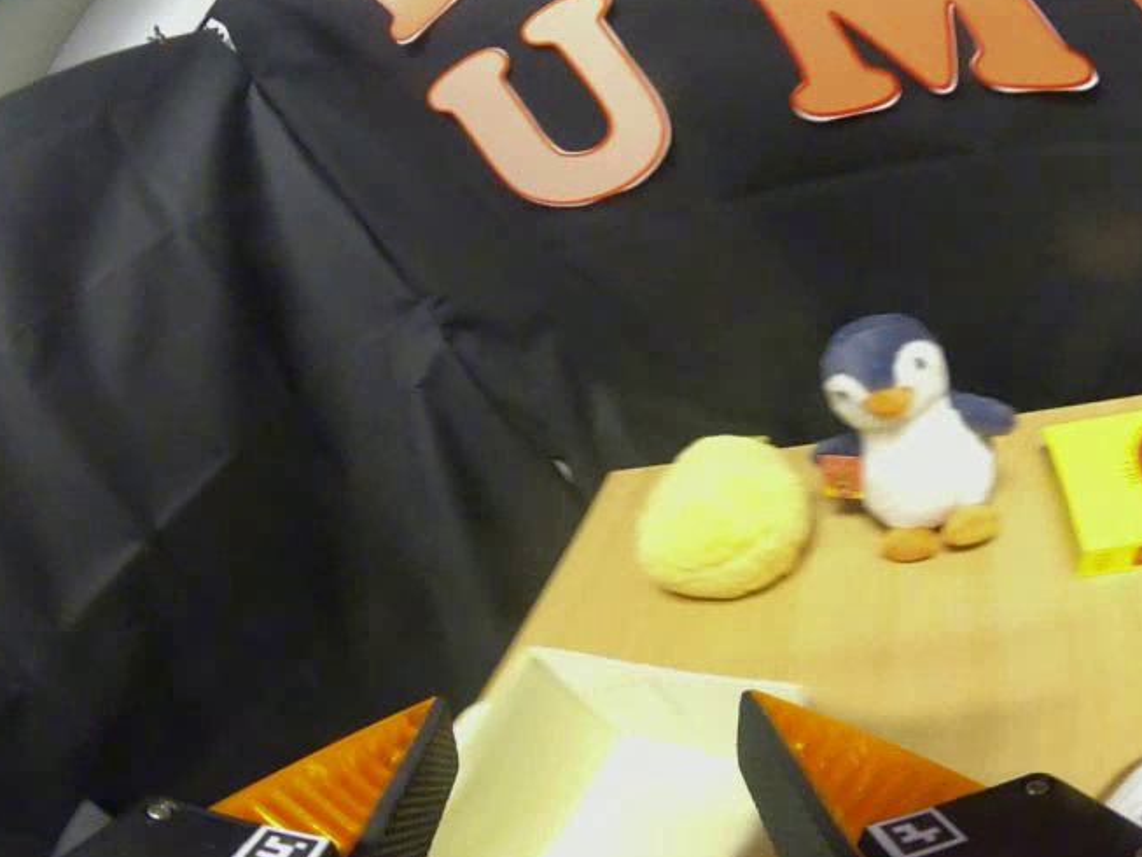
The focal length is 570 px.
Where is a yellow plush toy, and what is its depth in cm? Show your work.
Position in the image: (724, 525)
Edge pixels: (640, 517), (810, 517)
Size in the image = 810 - 640 = 170 px
Actual size ≈ 14.5 cm
Distance from the camera = focal length × actual size / size in the image = 570 × 14.5 / 170 = 48.6 cm
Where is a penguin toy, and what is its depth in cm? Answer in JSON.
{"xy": [926, 429], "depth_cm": 39.2}
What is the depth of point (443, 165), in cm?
72.6
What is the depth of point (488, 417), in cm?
98.2
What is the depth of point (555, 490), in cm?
105.3
